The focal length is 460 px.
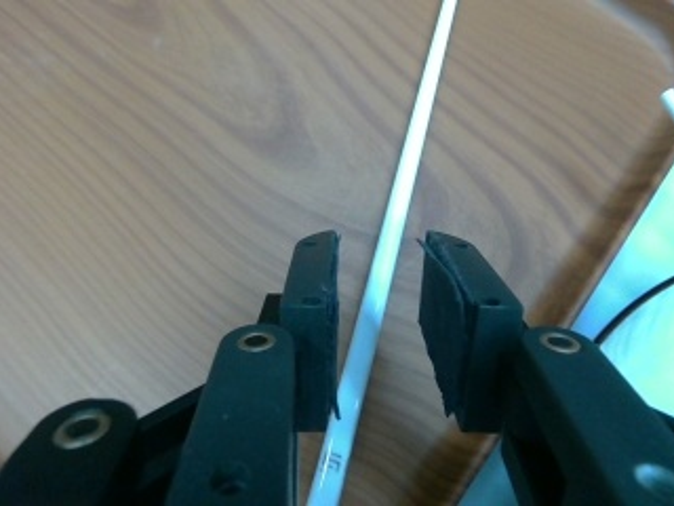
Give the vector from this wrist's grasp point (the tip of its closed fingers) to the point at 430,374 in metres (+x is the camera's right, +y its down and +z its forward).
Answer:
(0.016, 0.027, 0.013)

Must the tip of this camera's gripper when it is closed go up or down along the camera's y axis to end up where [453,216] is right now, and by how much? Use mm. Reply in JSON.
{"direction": "up", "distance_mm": 18}

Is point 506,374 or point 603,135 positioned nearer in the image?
point 506,374

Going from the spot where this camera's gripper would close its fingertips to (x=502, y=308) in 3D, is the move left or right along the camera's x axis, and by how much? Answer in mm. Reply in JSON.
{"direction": "right", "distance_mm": 17}

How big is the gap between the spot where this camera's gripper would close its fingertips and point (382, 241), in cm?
2.6

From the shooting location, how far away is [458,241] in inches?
3.74

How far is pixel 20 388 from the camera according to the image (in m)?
0.114

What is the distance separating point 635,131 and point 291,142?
122mm

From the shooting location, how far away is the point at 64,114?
14.1 centimetres

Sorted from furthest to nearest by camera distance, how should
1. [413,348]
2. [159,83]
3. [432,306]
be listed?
[159,83] → [413,348] → [432,306]

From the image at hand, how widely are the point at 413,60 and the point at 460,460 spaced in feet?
0.428

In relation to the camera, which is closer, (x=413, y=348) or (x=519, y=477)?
(x=519, y=477)

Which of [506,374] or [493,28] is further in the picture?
[493,28]

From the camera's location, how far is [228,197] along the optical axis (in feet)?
0.452

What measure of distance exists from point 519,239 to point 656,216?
0.054 metres

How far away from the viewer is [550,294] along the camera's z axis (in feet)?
0.449

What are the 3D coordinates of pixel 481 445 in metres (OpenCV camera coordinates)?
(0.036, 0.049, 0.115)

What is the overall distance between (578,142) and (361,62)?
81 millimetres

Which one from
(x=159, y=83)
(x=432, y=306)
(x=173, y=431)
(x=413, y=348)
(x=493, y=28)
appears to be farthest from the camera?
(x=493, y=28)

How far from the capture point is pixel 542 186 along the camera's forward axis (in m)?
0.150

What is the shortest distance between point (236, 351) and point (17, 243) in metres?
0.096

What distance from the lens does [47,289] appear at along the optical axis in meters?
0.123

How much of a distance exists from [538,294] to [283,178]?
8.5 cm

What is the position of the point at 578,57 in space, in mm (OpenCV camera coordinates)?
(91, -74, 172)

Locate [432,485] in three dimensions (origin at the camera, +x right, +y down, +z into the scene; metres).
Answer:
(0.024, 0.058, 0.114)

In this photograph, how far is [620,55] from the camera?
0.174 m

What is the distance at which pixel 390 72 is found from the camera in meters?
0.160
